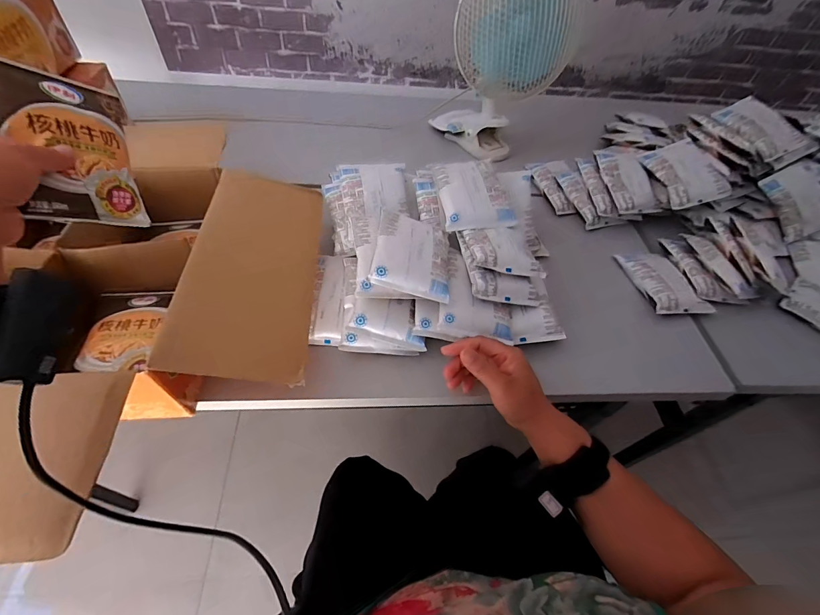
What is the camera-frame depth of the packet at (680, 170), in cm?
64.5
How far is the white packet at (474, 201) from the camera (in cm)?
52.2
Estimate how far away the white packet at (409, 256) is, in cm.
46.2
